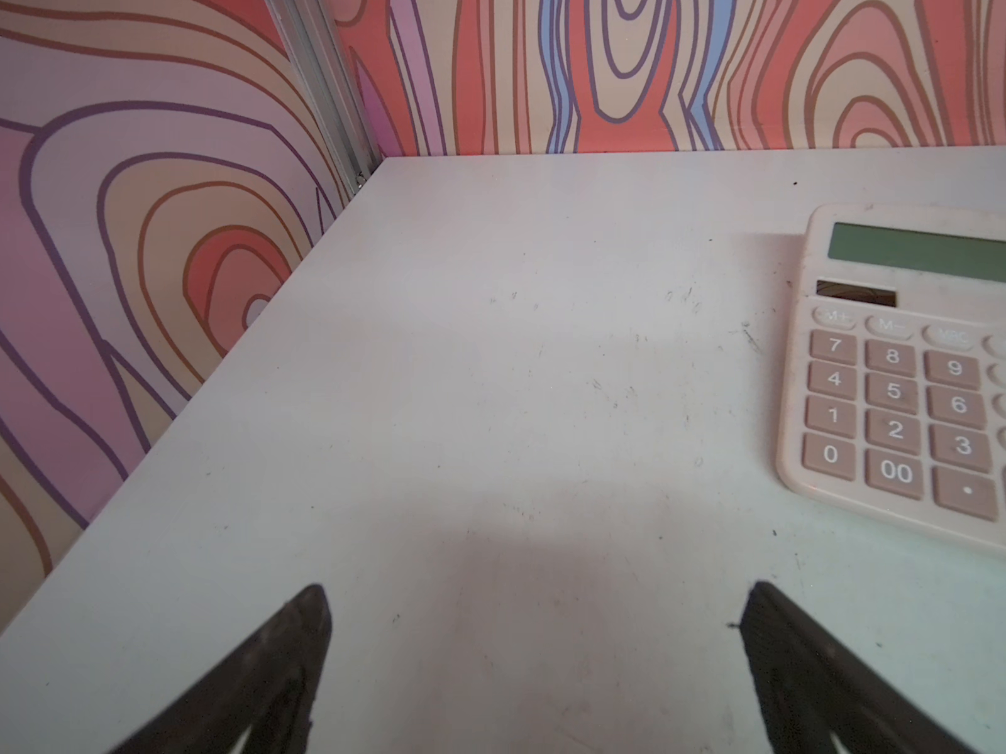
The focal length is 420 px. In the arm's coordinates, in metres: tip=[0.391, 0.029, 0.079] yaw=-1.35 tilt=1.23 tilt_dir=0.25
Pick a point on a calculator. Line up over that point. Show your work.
Calculator: pixel (957, 420)
Spot straight below the gripper: (550, 678)
Offset right in the picture: about 0.163 m
Offset up in the picture: about 0.070 m
Picture right, in the arm's axes = (cos(yaw), sin(yaw)) = (cos(-1.35), sin(-1.35)) = (0.219, -0.976)
Picture up, in the arm's axes = (-sin(yaw), cos(yaw)) = (0.976, 0.219)
Move = offset right * picture right + offset up * picture up = 0.163 * (0.219, -0.976) + 0.070 * (0.976, 0.219) = (0.104, -0.144) m
Goal = tip + move = (0.391, 0.029) + (0.104, -0.144) = (0.495, -0.115) m
Distance to move = sqrt(0.104^2 + (-0.144)^2) = 0.178 m
Lined up already (within 0.02 m)? 0.178 >= 0.02, so no
